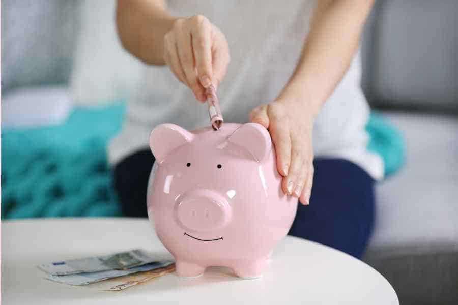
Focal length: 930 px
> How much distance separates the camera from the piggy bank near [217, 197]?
The depth is 43.6 inches.
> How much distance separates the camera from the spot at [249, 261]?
The depth is 45.7 inches.
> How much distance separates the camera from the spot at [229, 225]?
The depth is 44.2 inches.
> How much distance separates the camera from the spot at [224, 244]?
The depth is 44.8 inches.
